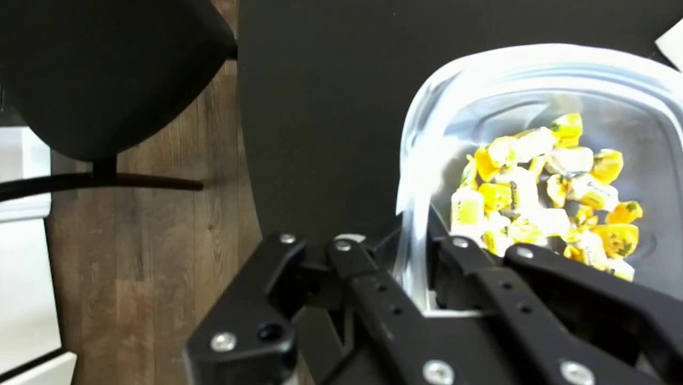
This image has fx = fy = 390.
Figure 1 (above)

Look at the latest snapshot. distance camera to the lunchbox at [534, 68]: 18.2 cm.
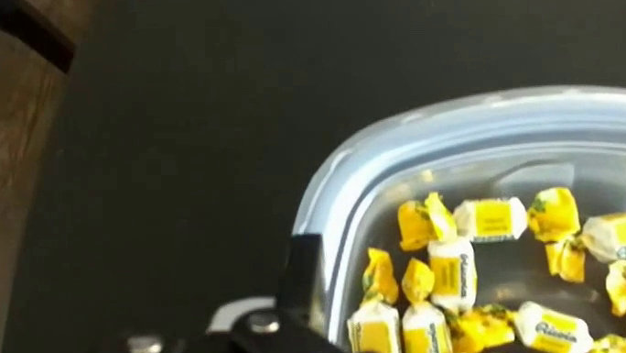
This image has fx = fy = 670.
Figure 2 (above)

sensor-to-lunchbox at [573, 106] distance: 19.5 cm.
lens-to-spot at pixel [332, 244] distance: 19.9 cm.
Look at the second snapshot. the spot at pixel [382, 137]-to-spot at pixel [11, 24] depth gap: 42.0 cm.
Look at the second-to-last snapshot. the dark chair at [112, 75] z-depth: 67.3 cm.
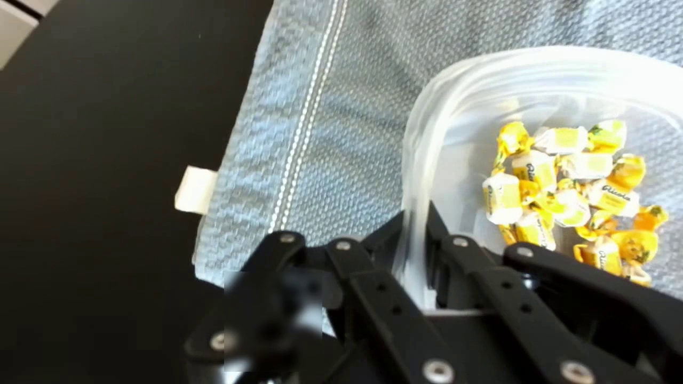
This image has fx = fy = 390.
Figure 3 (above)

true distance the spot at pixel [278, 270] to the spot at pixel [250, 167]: 21.0 cm.
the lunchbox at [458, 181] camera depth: 21.8 cm.
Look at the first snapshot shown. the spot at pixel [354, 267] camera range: 11.4 cm.
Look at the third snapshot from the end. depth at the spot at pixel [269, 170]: 30.5 cm.
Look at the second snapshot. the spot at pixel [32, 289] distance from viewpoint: 24.0 cm.
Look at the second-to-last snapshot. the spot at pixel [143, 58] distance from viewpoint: 25.2 cm.
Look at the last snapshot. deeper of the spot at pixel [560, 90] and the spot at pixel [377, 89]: The spot at pixel [377, 89].
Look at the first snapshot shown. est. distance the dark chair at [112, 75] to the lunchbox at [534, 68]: 70.6 cm.
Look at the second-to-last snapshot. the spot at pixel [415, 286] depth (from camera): 22.5 cm.
